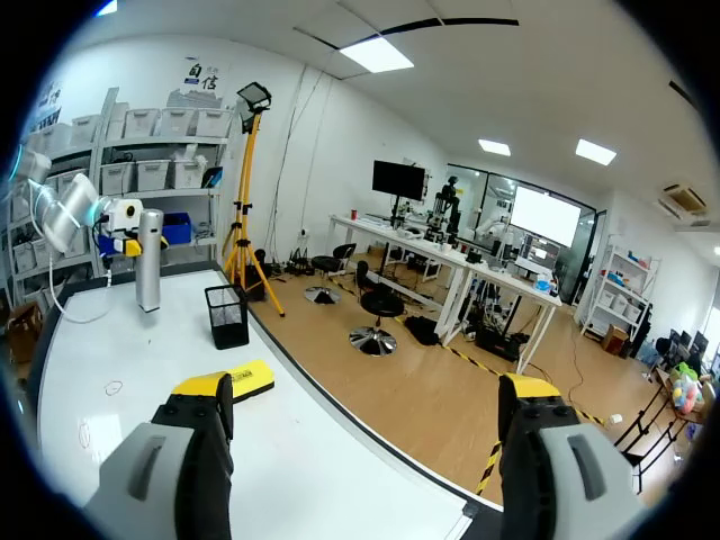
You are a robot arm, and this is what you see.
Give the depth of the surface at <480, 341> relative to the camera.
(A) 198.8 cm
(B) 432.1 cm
A
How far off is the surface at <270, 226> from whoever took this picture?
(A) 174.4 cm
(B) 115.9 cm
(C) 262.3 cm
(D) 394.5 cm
C
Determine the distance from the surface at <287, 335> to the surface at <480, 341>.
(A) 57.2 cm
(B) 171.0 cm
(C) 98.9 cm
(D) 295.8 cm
B
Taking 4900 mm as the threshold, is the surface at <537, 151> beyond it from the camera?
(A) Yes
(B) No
B
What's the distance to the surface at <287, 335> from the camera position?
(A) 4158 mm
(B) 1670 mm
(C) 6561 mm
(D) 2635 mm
B
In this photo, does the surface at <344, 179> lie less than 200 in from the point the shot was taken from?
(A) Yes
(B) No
A
